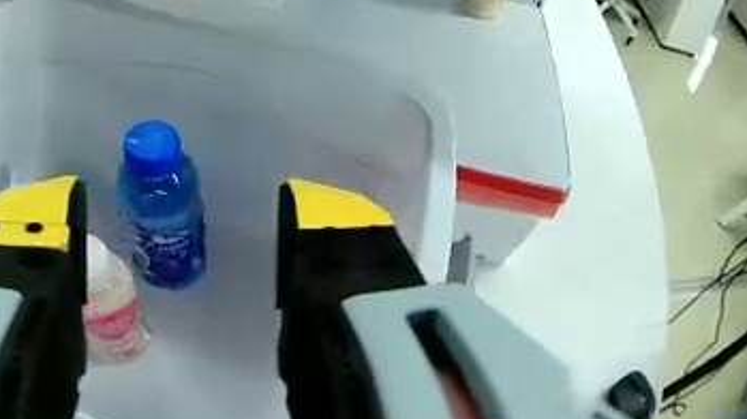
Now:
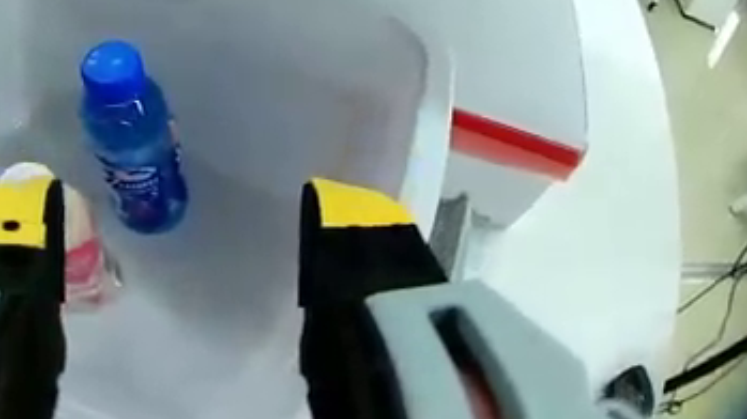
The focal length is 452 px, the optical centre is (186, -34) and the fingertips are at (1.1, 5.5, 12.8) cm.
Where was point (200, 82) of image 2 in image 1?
[219, 150]
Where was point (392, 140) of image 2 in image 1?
[408, 199]
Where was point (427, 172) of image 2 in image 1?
[437, 224]
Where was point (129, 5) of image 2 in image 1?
[151, 81]
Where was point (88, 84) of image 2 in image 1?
[129, 159]
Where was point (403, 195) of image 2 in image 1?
[422, 245]
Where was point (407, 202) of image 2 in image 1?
[422, 249]
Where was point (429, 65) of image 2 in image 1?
[433, 131]
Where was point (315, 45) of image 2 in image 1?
[330, 116]
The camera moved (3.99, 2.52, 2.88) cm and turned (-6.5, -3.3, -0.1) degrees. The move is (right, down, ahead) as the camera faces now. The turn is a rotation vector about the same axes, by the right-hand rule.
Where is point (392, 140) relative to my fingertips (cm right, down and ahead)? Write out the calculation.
Match in image 1: (408, 199)
Lens distortion: too large to triangulate
Depth by eye ≈ 22.7 cm
Right of the camera ≈ 11.9 cm
Down from the camera ≈ 10.0 cm
From the fingertips = (right, down, depth) - fingertips = (11.9, 10.0, 22.7) - (1.1, 5.5, 12.8) = (10.8, 4.5, 9.9) cm
Would the fingertips close on that exact spot? no
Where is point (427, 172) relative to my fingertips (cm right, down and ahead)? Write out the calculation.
Match in image 1: (437, 224)
Lens distortion: too large to triangulate
Depth by eye ≈ 16.7 cm
Right of the camera ≈ 10.8 cm
Down from the camera ≈ 9.3 cm
From the fingertips = (right, down, depth) - fingertips = (10.8, 9.3, 16.7) - (1.1, 5.5, 12.8) = (9.7, 3.8, 3.9) cm
Would the fingertips close on that exact spot? no
